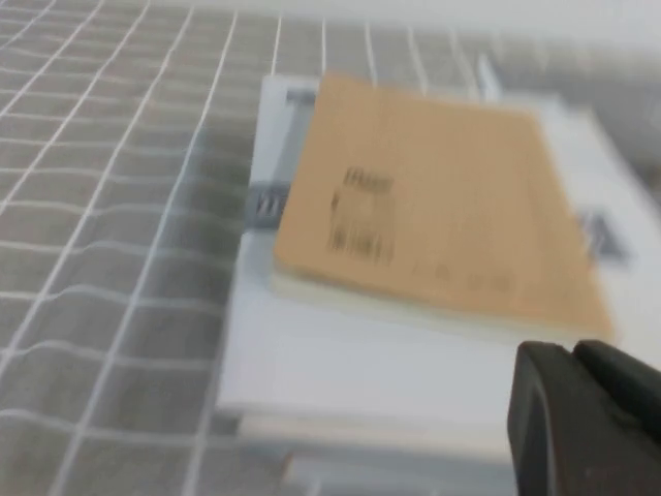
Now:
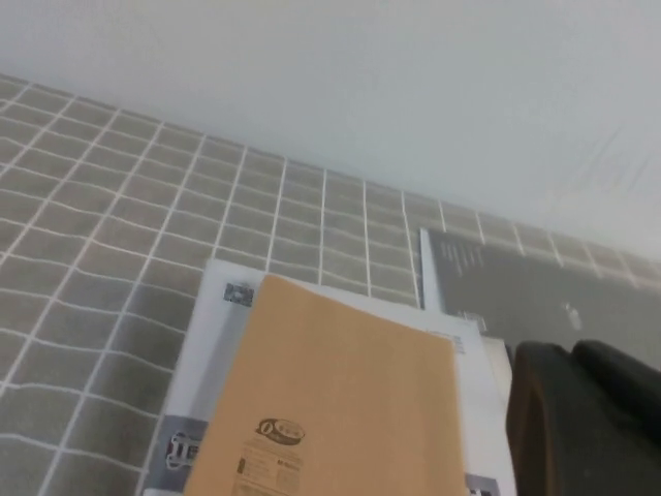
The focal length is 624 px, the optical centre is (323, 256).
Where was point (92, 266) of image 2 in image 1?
[151, 119]
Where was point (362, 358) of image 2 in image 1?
[439, 127]
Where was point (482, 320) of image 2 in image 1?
hidden
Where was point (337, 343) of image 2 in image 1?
[411, 118]
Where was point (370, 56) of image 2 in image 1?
out of view
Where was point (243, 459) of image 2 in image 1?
[336, 194]
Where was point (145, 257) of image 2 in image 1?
[201, 109]
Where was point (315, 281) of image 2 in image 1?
hidden
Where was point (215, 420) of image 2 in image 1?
[300, 172]
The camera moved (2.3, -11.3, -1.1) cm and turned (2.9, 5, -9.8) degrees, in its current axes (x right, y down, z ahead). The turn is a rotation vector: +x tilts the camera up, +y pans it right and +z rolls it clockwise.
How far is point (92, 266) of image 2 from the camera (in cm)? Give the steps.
In image 1: (151, 119)
Lens distortion: small
With the camera's turn undone = (151, 119) rotated by (-2.9, -5, 9.8) degrees = (117, 116)
Parallax in y = 116 - 266 = -150 px
Pixels from centre = 116 - 256 = -140 px
Depth = (focal length · move down - pixels from centre · move ahead) / parallax = (624 · (-11.3) - (-140) · (-1.1)) / (-150) = (-7051.2 - 154) / (-150) = -7205.2 / (-150) = 48.0 cm
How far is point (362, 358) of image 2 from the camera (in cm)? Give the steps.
In image 1: (439, 127)
Lens distortion: small
With the camera's turn undone = (439, 127) rotated by (-2.9, -5, 9.8) degrees = (400, 177)
Parallax in y = 177 - 358 = -181 px
Pixels from centre = 177 - 256 = -79 px
Depth = (focal length · move down - pixels from centre · move ahead) / parallax = (624 · (-11.3) - (-79) · (-1.1)) / (-181) = (-7051.2 - 86.9) / (-181) = -7138.1 / (-181) = 39.4 cm
